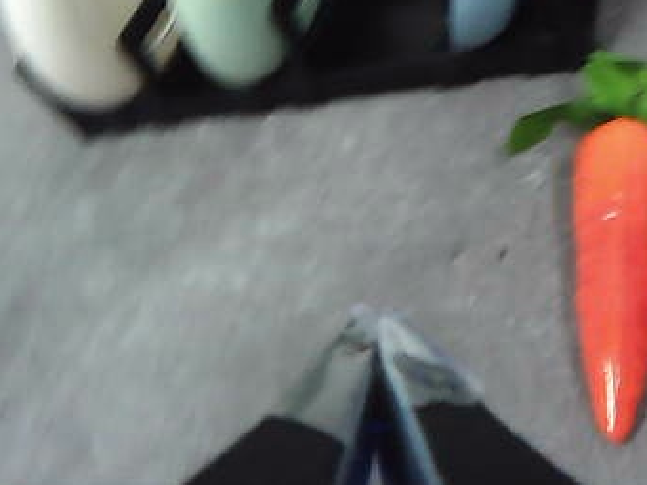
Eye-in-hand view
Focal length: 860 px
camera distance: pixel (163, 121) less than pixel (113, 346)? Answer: no
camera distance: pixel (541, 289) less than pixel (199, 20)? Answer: yes
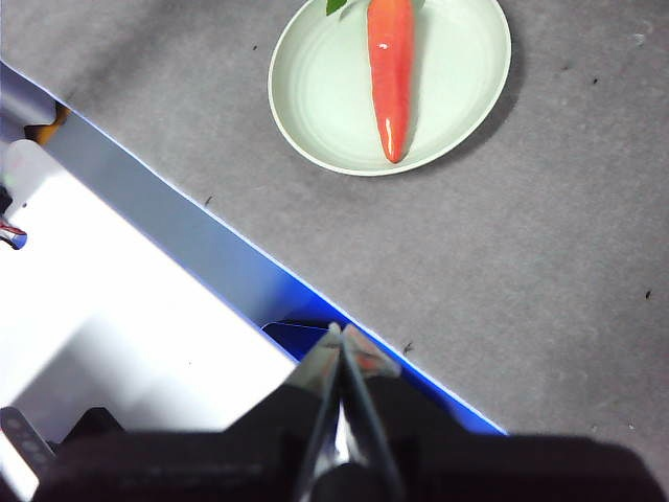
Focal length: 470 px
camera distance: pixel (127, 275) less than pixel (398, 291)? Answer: no
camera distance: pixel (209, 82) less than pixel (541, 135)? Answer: no
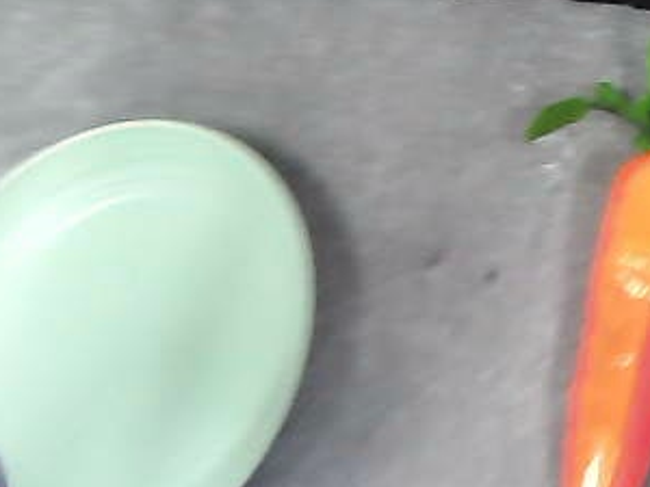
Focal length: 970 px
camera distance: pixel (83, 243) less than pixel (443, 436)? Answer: no
